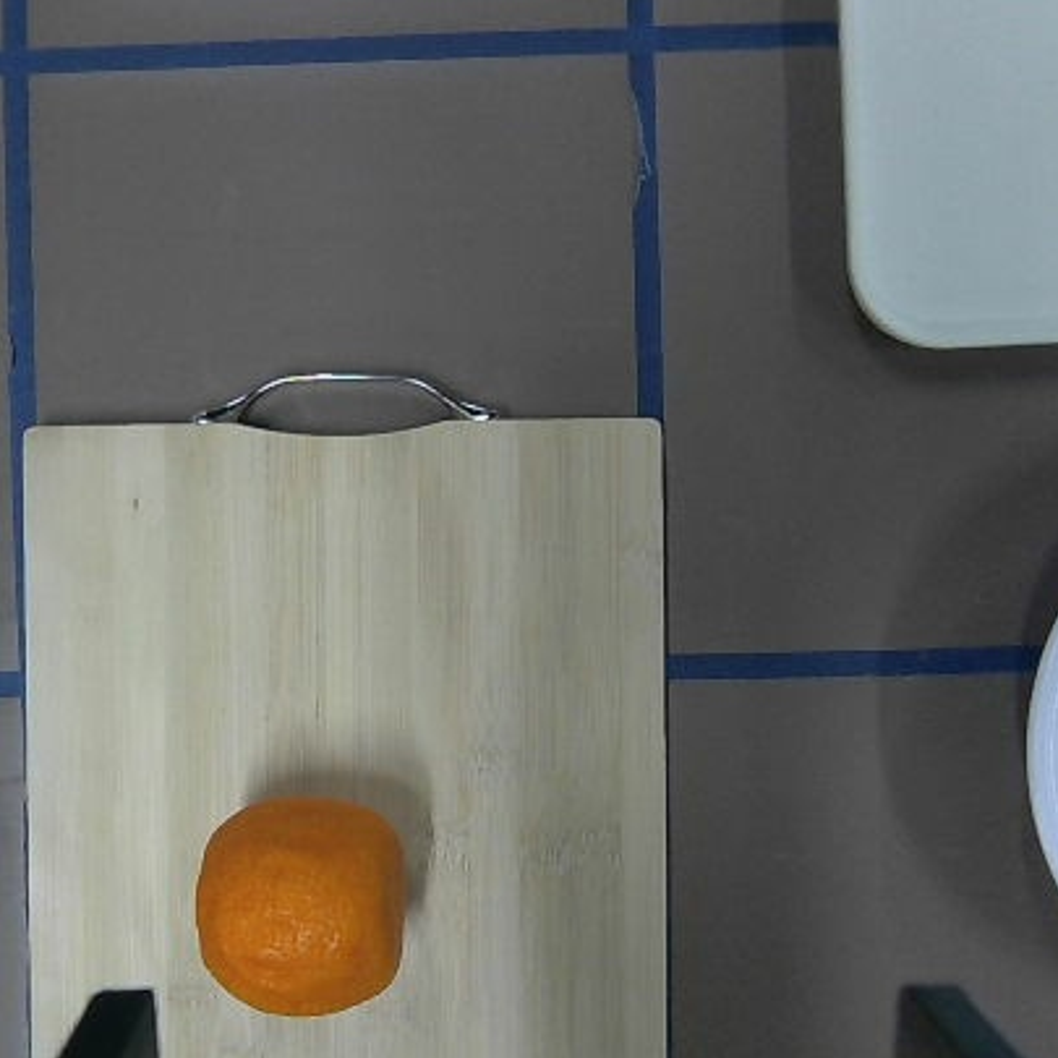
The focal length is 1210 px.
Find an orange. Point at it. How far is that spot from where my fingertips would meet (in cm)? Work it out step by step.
Where the fingertips would meet: at (515, 1020), depth ≈ 16.0 cm
Orange: at (301, 871), depth ≈ 39.5 cm
Ahead = object depth - fingertip depth = 39.5 - 16.0 = 23.5 cm
Right of the fingertips ≈ -5.3 cm
Down from the fingertips ≈ 3.7 cm
Total distance = √(ahead² + right² + down²) = √(23.5² + (-5.3)² + 3.7²) = 24.4 cm
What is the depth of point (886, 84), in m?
0.453
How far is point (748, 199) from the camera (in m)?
0.459
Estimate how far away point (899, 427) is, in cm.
45.9
